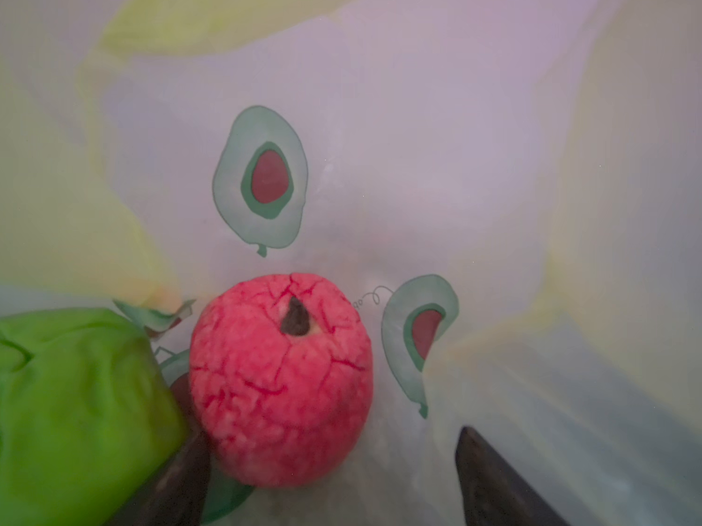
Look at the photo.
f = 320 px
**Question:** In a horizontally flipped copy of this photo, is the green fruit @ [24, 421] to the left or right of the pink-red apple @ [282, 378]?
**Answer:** Right.

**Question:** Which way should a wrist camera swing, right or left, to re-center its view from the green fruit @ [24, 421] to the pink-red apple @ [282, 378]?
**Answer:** Right.

